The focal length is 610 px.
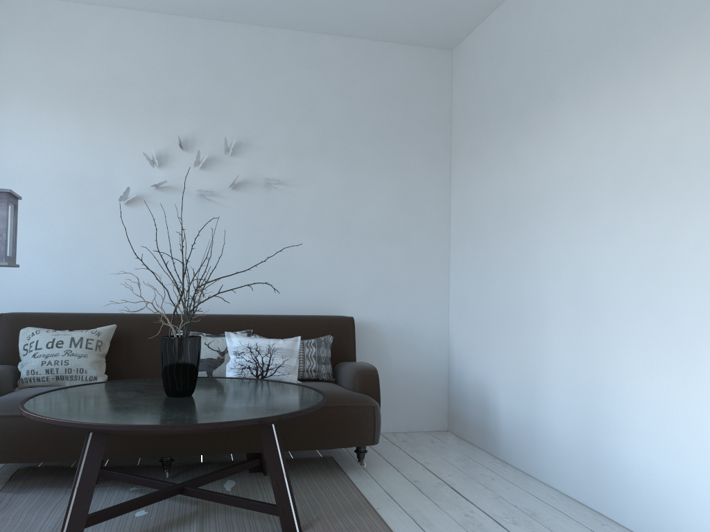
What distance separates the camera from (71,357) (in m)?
3.40

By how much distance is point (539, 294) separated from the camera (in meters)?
3.33

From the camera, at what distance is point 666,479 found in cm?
241

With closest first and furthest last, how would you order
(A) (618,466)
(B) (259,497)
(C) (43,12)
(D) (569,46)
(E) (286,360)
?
(A) (618,466)
(B) (259,497)
(D) (569,46)
(E) (286,360)
(C) (43,12)

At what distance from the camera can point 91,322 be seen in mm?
3673

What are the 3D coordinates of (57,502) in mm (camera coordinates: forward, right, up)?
(2774, -1344, -1017)

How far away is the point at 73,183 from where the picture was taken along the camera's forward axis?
3.89 meters

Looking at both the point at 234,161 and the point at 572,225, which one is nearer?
the point at 572,225

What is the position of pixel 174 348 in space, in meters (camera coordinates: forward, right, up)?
(2.71, -0.80, -0.32)

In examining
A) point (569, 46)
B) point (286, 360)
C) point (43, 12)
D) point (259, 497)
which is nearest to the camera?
point (259, 497)

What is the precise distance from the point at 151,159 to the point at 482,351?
2487 millimetres

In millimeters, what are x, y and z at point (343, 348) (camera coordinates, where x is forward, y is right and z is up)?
(4019, -75, -468)

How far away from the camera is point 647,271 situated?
2540 millimetres

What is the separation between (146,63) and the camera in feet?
13.2

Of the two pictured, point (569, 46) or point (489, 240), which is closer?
point (569, 46)

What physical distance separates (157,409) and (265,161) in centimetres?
219

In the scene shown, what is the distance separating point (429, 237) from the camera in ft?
14.7

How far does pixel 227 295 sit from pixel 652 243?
8.60ft

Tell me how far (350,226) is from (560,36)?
1821 mm

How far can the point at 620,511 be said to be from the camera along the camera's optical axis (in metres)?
2.66

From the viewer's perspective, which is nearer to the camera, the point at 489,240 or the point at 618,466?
the point at 618,466

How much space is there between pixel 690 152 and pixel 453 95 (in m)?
2.44

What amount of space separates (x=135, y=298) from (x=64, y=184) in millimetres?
836
